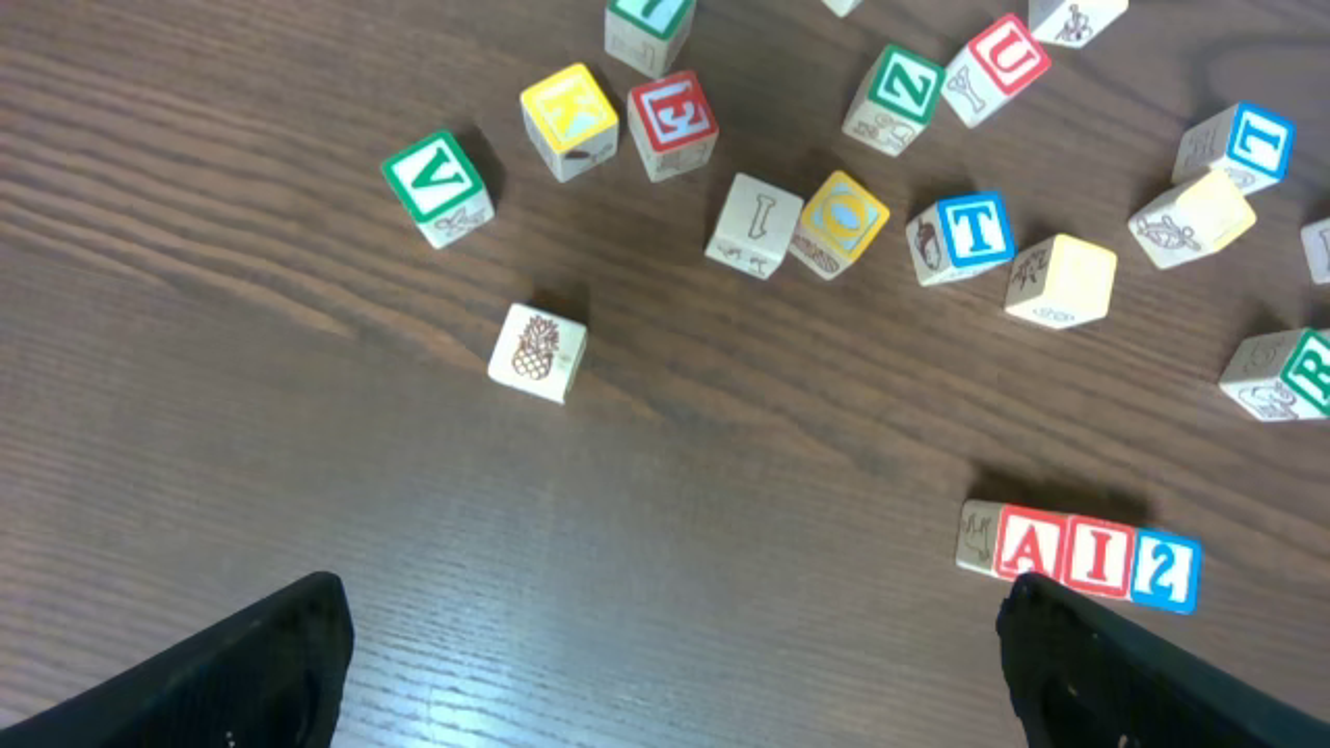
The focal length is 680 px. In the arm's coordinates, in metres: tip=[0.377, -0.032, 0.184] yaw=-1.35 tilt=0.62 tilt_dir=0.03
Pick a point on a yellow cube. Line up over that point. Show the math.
Yellow cube: at (1060, 291)
Spot straight below the gripper: (606, 521)
Error right in the image ≈ 0.188 m
Error up in the image ≈ 0.098 m
Image right, in the arm's axes = (cos(yaw), sin(yaw)) = (cos(-1.35), sin(-1.35)) = (0.219, -0.976)
Image up, in the arm's axes = (-sin(yaw), cos(yaw)) = (0.976, 0.219)
Move = error right * image right + error up * image up = 0.188 * (0.219, -0.976) + 0.098 * (0.976, 0.219) = (0.137, -0.162) m
Target = tip + move = (0.377, -0.032) + (0.137, -0.162) = (0.514, -0.194) m
Length of the move = sqrt(0.137^2 + (-0.162)^2) = 0.212 m
Lined up already (within 0.02 m)? 0.212 >= 0.02, so no
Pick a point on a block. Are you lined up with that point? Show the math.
Block: at (431, 175)
Spot straight below the gripper: (606, 521)
Error right in the image ≈ -0.073 m
Error up in the image ≈ 0.133 m
Image right, in the arm's axes = (cos(yaw), sin(yaw)) = (cos(-1.35), sin(-1.35)) = (0.219, -0.976)
Image up, in the arm's axes = (-sin(yaw), cos(yaw)) = (0.976, 0.219)
Move = error right * image right + error up * image up = -0.073 * (0.219, -0.976) + 0.133 * (0.976, 0.219) = (0.114, 0.100) m
Target = tip + move = (0.377, -0.032) + (0.114, 0.100) = (0.491, 0.068) m
Length of the move = sqrt(0.114^2 + 0.100^2) = 0.152 m
Lined up (within 0.02 m)? 0.152 >= 0.02, so no
